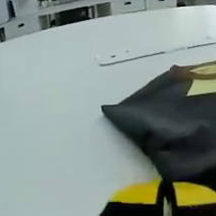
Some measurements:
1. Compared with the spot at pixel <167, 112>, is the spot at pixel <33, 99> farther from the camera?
Yes.
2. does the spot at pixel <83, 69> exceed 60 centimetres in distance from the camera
No.
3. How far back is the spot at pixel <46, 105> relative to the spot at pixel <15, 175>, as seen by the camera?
10.5 centimetres.
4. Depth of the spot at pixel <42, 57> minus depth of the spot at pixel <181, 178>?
38.0 centimetres.
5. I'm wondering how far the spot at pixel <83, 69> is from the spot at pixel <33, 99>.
11.4 centimetres.
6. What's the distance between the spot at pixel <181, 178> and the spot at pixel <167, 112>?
10.1 centimetres.
